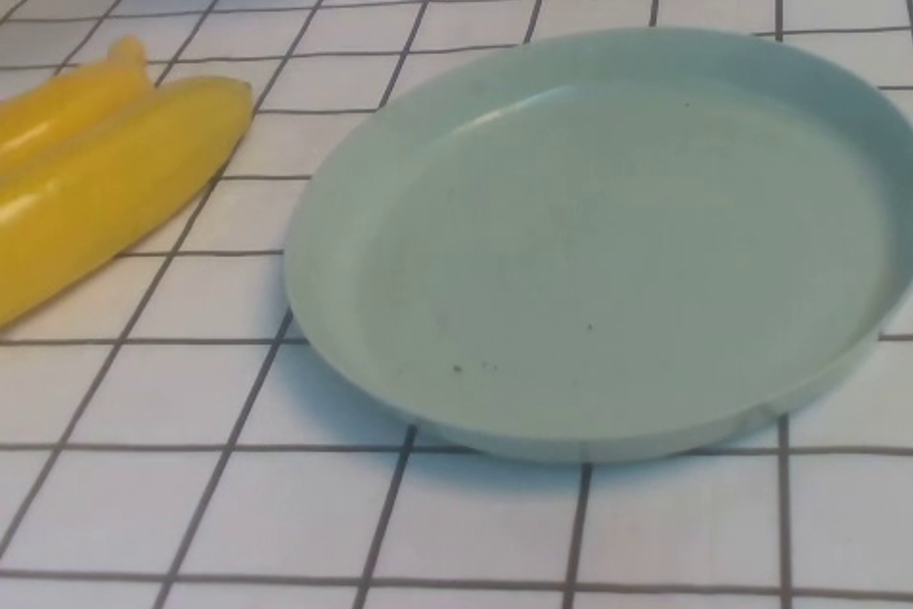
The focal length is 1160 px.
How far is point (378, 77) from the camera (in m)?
0.448
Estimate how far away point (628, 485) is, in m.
0.287
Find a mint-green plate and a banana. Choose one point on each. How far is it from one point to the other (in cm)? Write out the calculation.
Mint-green plate: pixel (605, 248), depth ≈ 35.1 cm
Banana: pixel (111, 182), depth ≈ 36.4 cm
Gap across the image ≈ 15.5 cm
Depth gap = 36.4 − 35.1 = 1.3 cm
Distance = √(gap across the image² + depth gap²) = √(15.5² + 1.3²) = 15.6 cm
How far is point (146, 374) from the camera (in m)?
0.338
